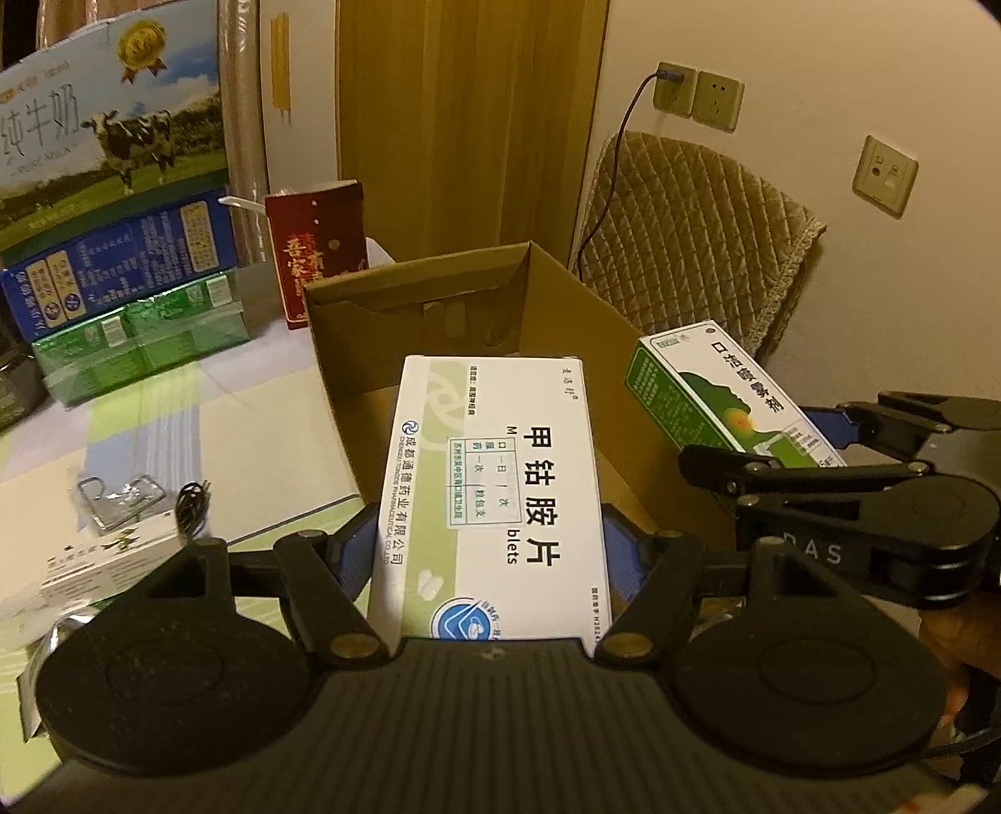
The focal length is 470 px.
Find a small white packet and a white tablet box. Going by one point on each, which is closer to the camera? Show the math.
Small white packet: pixel (107, 558), depth ≈ 21.6 cm
White tablet box: pixel (495, 495), depth ≈ 13.9 cm
Depths: 13.9 < 21.6
Closer to the camera: white tablet box
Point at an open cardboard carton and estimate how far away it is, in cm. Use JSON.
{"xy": [438, 314], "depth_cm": 40.7}
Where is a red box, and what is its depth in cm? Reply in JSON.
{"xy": [320, 251], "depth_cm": 43.8}
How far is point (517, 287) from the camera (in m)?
0.430
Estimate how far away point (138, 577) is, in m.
0.225
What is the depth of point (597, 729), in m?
0.044
